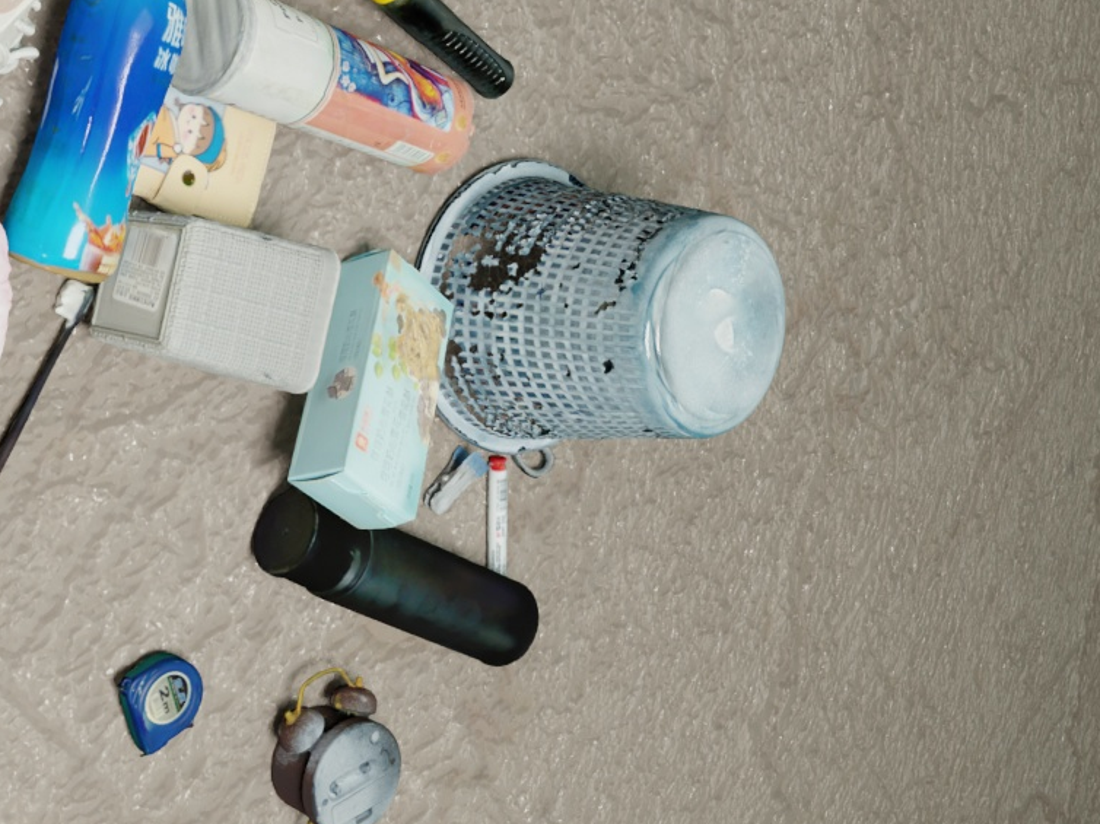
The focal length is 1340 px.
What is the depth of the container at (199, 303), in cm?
78.7
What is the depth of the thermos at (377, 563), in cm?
95.2
